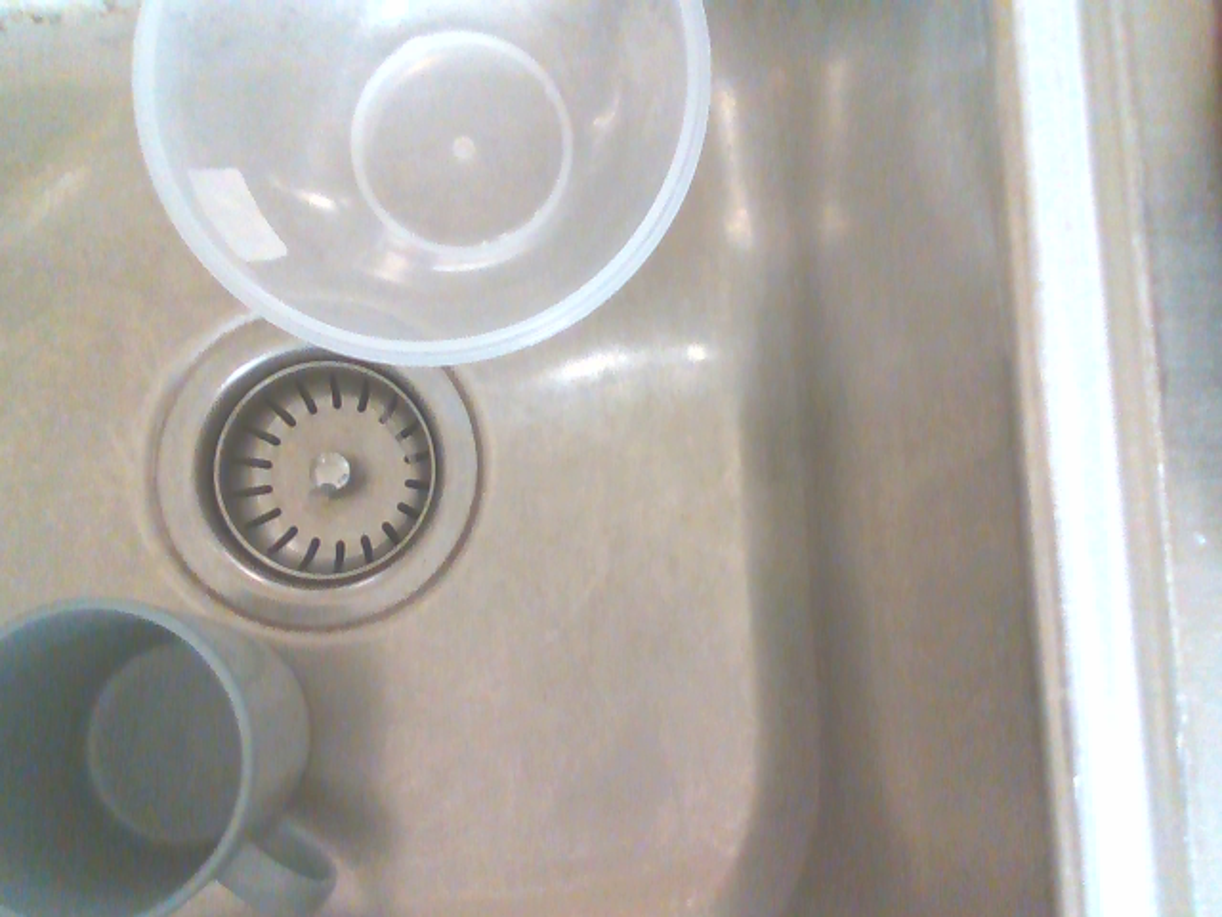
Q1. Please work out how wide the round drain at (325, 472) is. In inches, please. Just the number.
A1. 3.1

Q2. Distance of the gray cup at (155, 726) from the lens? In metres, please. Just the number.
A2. 0.397

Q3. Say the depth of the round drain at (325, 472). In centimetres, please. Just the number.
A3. 41.4

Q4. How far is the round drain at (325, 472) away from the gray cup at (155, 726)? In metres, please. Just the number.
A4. 0.102

